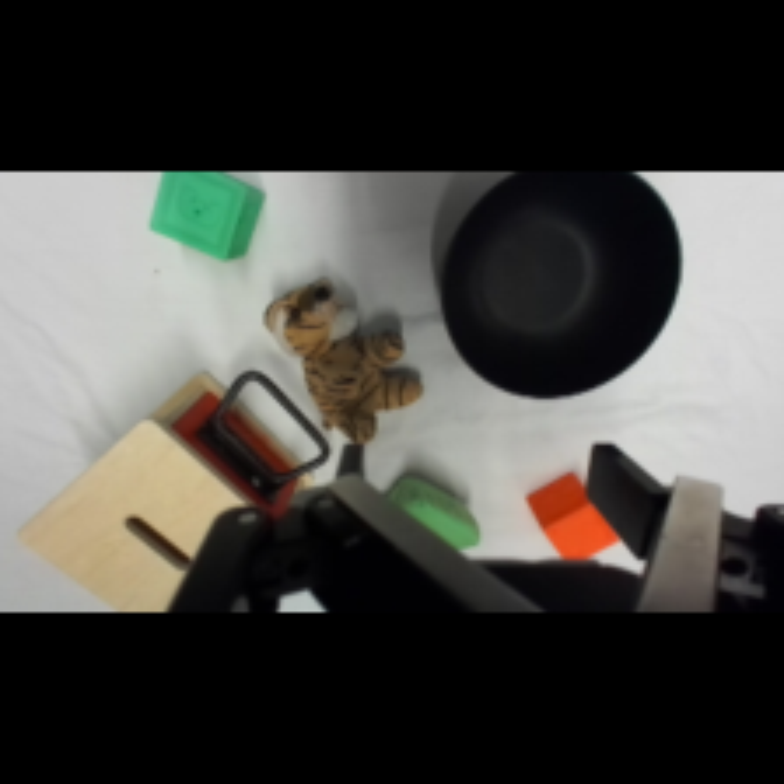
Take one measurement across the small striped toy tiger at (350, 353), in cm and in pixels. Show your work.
Actual size ~ 13.3 cm
Edge pixels: (310, 285), (384, 412)
Size in the image = sqrt((384 - 310)**2 + (412 - 285)**2) = 147 px
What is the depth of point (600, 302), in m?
0.37
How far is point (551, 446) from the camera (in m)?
0.44
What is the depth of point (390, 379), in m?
0.39
